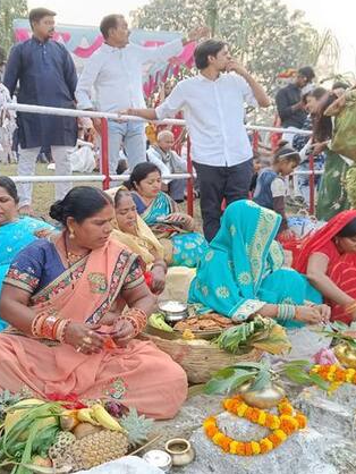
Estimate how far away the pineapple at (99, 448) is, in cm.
232.4
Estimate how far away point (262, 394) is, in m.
2.521
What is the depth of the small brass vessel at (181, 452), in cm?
242.8
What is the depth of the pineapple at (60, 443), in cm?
235.4
